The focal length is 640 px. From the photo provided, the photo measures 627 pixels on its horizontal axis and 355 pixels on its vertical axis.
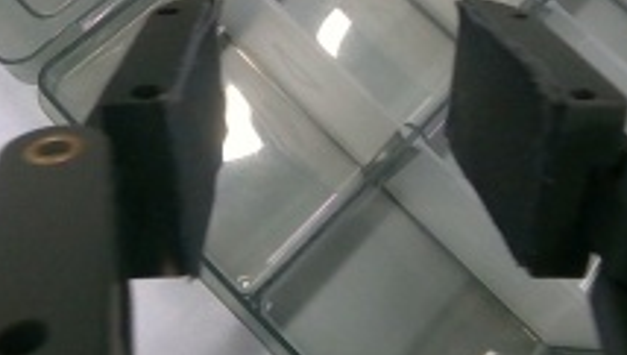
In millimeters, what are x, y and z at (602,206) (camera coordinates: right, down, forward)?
(37, 4, 84)

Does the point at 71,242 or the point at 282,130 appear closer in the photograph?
the point at 71,242

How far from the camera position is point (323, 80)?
0.486ft

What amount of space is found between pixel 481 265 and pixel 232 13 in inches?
3.53

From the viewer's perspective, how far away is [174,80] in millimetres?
82

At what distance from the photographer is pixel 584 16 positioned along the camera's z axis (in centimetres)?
19.2

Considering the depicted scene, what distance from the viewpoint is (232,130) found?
0.174 metres

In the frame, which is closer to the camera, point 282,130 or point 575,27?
point 575,27

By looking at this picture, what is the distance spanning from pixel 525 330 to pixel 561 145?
4.08 inches

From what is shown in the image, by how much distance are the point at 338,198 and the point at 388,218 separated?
0.047ft

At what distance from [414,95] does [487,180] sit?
0.085m

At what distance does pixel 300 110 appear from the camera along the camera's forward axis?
0.580 ft

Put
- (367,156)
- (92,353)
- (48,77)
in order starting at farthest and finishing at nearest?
(367,156) → (48,77) → (92,353)

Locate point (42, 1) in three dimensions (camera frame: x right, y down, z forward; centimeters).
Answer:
(-7.7, -5.0, 17.5)

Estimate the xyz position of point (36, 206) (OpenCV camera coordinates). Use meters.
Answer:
(-0.029, 0.003, 0.067)

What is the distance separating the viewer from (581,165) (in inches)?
3.23

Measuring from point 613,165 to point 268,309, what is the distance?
102mm

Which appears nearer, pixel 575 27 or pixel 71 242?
pixel 71 242

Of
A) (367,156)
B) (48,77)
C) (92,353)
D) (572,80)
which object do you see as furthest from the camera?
(367,156)

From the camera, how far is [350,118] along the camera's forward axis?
0.504ft

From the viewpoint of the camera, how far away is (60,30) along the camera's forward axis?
0.568 feet

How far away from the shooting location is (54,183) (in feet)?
0.232

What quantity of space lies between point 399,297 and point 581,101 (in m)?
0.100
